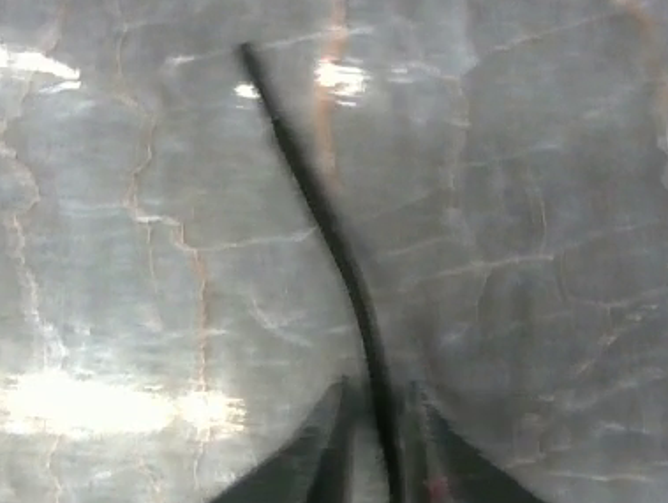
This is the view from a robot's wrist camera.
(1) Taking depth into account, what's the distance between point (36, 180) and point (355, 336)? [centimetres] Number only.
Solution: 7.4
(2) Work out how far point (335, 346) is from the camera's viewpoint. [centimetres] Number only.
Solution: 15.1
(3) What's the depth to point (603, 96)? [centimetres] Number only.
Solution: 14.8
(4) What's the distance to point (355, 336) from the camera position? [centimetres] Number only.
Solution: 15.1
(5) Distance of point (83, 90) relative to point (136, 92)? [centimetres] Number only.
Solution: 1.1
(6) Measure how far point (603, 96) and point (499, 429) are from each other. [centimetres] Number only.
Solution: 7.7
